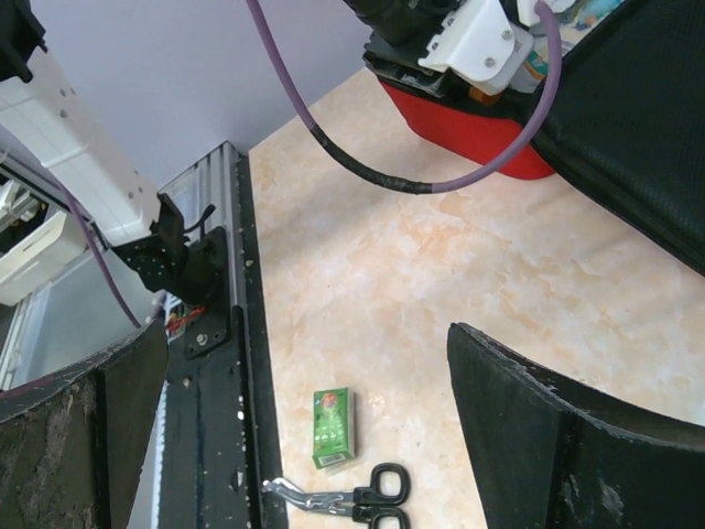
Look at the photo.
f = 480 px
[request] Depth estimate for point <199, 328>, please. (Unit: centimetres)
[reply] 58.5 cm
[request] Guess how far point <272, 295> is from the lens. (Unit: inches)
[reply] 22.1 in
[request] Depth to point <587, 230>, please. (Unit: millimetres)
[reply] 400 mm
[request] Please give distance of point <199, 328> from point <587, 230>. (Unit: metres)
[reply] 0.438 m
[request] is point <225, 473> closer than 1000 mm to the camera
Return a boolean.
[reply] True
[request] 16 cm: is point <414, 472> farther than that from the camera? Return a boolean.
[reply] True
